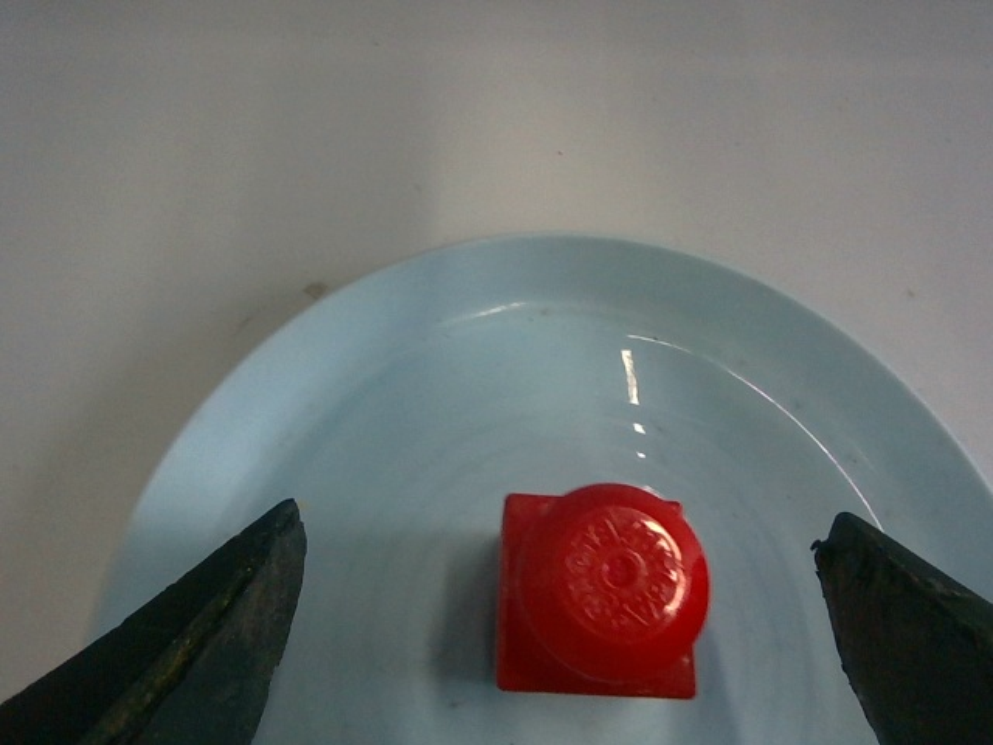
1. how far ahead along the gripper direction is the pale blue plate
Give it in cm. Digits only.
5.0
2. Find the left/right offset of the red block relative to the tips of the gripper. Give it in cm. Digits only. Count right as positive.
+0.4
3. left or right of the jaws: the pale blue plate
left
